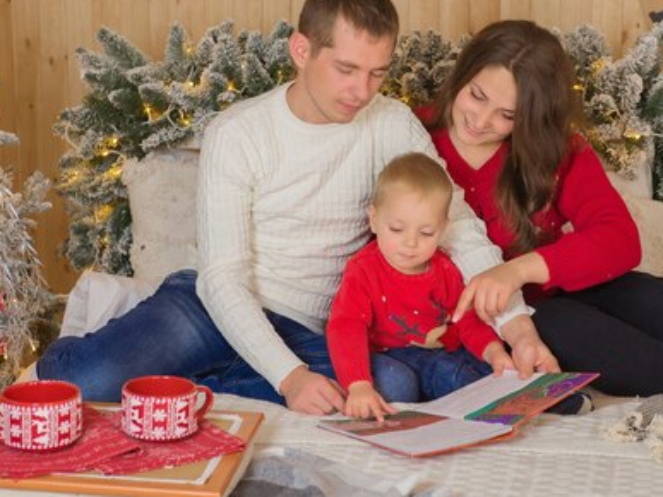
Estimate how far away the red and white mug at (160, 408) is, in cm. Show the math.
Edge pixels: (120, 404), (212, 404)
Actual span ≈ 11.7 cm
Apparent span = 212 - 120 = 92 px
Focal length ≈ 1200 px
Depth = focal length × actual span / apparent span = 1200 × 11.7 / 92 = 152.6 cm
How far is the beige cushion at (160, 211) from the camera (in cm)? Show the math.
Edge pixels: (153, 151), (153, 290)
Actual span ≈ 28.0 cm
Apparent span = 290 - 151 = 139 px
Depth = focal length × actual span / apparent span = 1200 × 28.0 / 139 = 241.7 cm
